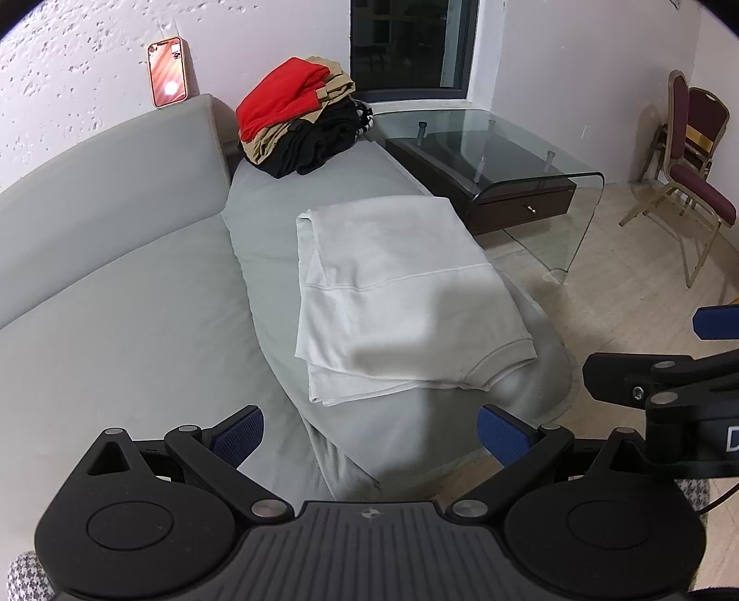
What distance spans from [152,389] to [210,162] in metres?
0.426

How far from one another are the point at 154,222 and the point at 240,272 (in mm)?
249

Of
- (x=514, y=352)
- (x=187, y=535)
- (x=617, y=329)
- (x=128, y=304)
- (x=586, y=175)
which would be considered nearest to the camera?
(x=187, y=535)

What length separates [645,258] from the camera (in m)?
1.077

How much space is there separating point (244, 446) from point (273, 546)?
0.209 feet

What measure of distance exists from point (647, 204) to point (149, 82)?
6.655 ft

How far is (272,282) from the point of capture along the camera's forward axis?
1.341 ft

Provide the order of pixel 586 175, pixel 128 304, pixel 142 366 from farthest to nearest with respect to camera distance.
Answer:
pixel 586 175, pixel 128 304, pixel 142 366

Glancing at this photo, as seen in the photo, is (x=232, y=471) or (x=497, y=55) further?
(x=497, y=55)

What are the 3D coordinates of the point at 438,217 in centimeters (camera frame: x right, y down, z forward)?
(8.3, -12.5, 40.7)

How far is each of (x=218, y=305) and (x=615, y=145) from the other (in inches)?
72.86

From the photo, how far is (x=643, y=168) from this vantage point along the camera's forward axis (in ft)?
4.791

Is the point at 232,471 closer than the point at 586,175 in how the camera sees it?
Yes

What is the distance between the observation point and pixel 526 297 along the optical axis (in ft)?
1.174

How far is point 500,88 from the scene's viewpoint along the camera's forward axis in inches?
32.49

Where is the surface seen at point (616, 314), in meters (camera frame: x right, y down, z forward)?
(0.766, -0.015, 0.872)

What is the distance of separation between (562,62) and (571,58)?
0.205 ft

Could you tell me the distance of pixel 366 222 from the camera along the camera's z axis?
0.390 metres

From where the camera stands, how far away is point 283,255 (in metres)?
0.418

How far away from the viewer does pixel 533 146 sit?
72.5cm

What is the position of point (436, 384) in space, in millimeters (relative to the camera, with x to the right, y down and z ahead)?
(56, 55, 287)

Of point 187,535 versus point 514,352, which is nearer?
point 187,535

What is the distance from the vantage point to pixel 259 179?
0.533 m
